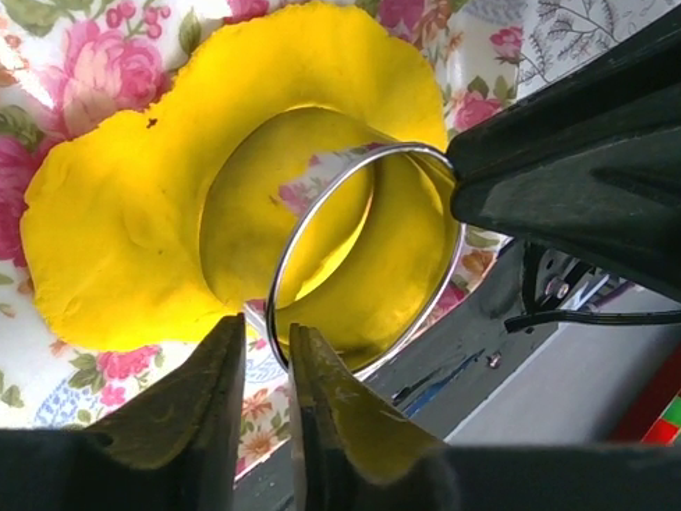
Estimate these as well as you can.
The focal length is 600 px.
Operator: Measure the straight-line distance from the spot at pixel [614, 114] to the spot at pixel [305, 341]. Answer in millimeters.
Robot: 88 millimetres.
Operator: How far is the spot at pixel [123, 128] from where the picture was taken? Answer in millimeters.
Robot: 127 millimetres.
Operator: hey which is further back, the spot at pixel [311, 384] or the spot at pixel [305, 341]
Robot: The spot at pixel [305, 341].
Operator: Which is farther out, the spot at pixel [192, 227] or the spot at pixel [585, 440]?
Robot: The spot at pixel [585, 440].
Operator: At what distance from the camera does the spot at pixel [475, 91] appear? Answer in millimeters.
Robot: 217 millimetres.
Operator: What distance is there between the spot at pixel [475, 91] and the spot at pixel [311, 384]? Answer in millimeters.
Robot: 151 millimetres.
Operator: How far does the camera sit from the spot at pixel [614, 114]? Answer in millimeters.
Robot: 144 millimetres.
Operator: distance from the spot at pixel [123, 128] to the spot at pixel [585, 440]? Answer in millimeters.
Robot: 635 millimetres.
